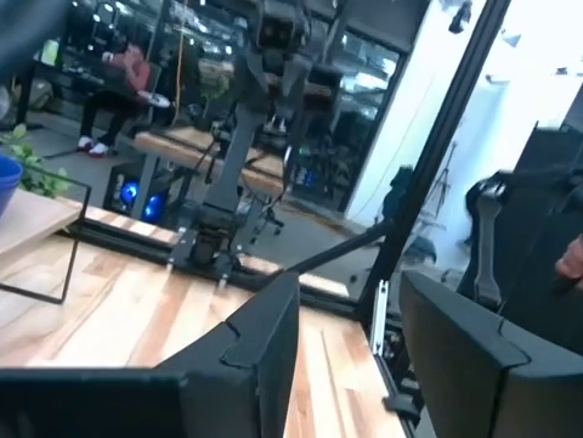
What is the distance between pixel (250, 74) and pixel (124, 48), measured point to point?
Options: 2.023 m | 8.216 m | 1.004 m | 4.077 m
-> 4.077 m
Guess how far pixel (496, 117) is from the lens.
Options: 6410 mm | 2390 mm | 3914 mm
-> 3914 mm
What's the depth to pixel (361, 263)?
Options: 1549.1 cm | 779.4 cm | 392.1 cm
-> 392.1 cm
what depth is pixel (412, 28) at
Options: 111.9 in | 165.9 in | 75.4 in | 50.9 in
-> 165.9 in
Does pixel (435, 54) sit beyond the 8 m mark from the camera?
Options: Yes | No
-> No
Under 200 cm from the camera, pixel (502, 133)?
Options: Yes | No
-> No
